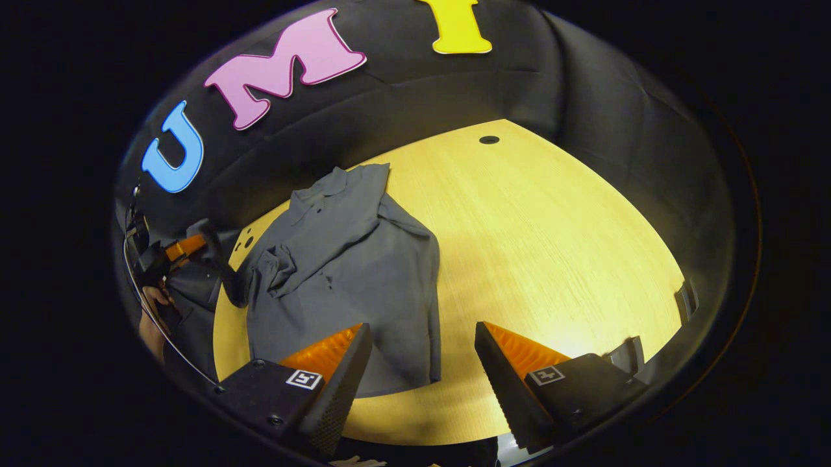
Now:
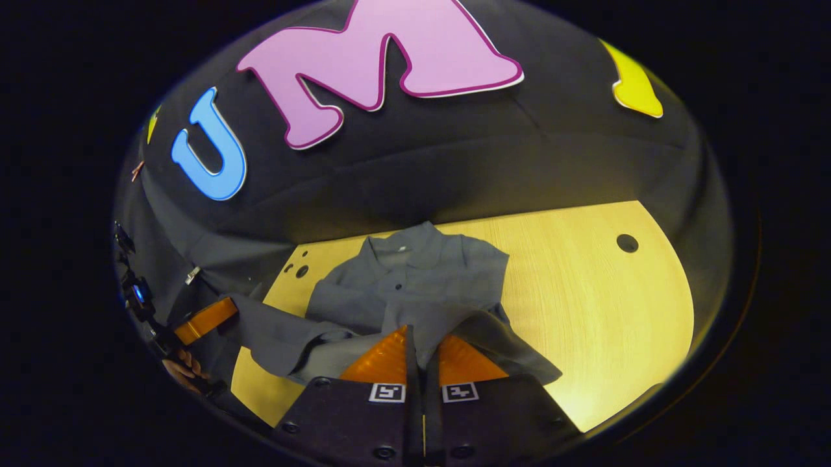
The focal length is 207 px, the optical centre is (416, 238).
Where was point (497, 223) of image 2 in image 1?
[386, 155]
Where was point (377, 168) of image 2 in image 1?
[292, 131]
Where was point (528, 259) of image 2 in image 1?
[411, 172]
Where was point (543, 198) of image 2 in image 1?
[413, 130]
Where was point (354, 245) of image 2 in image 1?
[284, 205]
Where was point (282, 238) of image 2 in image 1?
[231, 224]
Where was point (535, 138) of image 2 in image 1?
[387, 89]
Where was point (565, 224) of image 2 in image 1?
[436, 143]
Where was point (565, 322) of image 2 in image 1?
[440, 188]
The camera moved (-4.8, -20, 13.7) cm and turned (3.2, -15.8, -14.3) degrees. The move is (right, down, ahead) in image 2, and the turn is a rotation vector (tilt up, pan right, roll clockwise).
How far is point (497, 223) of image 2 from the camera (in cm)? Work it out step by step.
In image 1: (386, 155)
Lens distortion: too large to triangulate
Depth by eye ≈ 43.6 cm
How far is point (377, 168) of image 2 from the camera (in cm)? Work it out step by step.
In image 1: (292, 131)
Lens distortion: too large to triangulate
Depth by eye ≈ 32.4 cm
